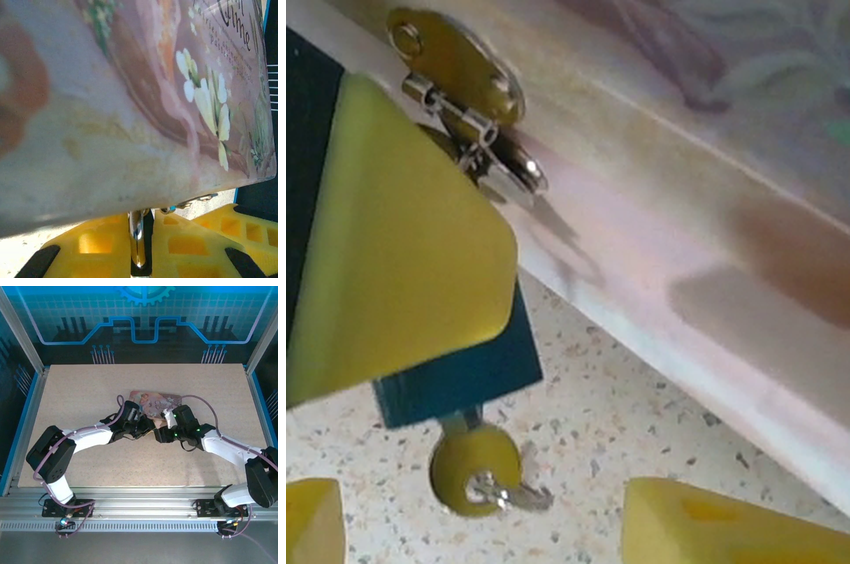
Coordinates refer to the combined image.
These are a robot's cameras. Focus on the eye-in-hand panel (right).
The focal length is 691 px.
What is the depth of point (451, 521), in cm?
19.1
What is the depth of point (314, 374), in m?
0.070
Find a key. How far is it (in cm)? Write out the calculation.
Pixel: (476, 462)
Opposite edges: (441, 501), (516, 449)
Size in the image = √((516 − 441)² + (501 − 449)²) = 91 px
Physical size ≈ 1.4 cm
Depth = focal length × physical size / size in the image = 691 × 1.4 / 91 = 10.6 cm
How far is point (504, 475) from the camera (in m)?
0.105
